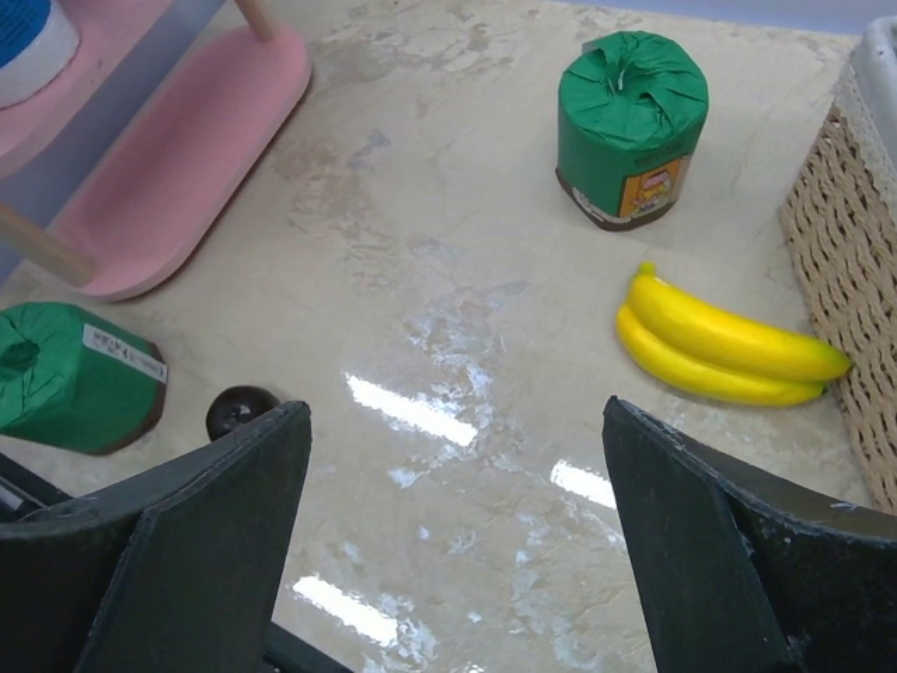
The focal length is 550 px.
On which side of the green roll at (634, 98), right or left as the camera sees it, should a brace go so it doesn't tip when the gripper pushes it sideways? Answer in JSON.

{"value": "right"}

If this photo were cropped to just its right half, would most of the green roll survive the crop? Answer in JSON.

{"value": "yes"}

